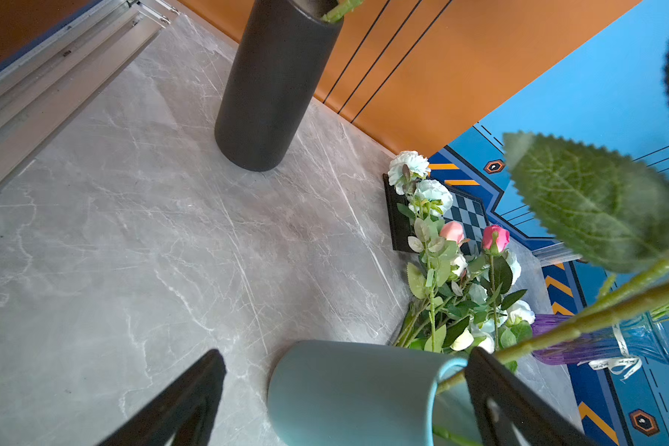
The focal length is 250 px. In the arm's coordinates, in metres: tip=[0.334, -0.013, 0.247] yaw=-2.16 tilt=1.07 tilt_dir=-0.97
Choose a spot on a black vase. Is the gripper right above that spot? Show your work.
Black vase: pixel (286, 44)
Going straight down, the gripper lands at: (225, 361)
Error right in the picture ≈ -0.032 m (measured in the arm's xy plane; from this camera angle, the point appears right of the landing spot)
Error up in the picture ≈ 0.233 m
Picture right, in the arm's axes = (cos(yaw), sin(yaw)) = (cos(-2.16), sin(-2.16)) = (-0.556, -0.831)
Picture up, in the arm's axes = (-sin(yaw), cos(yaw)) = (0.831, -0.556)
Move = error right × picture right + error up × picture up = -0.032 × (-0.556, -0.831) + 0.233 × (0.831, -0.556) = (0.211, -0.103) m
New position = tip + move = (0.334, -0.013) + (0.211, -0.103) = (0.545, -0.116) m
Distance to move = √(0.211² + (-0.103)²) = 0.235 m
Lined up (within 0.02 m)? 0.235 ≥ 0.02, so no
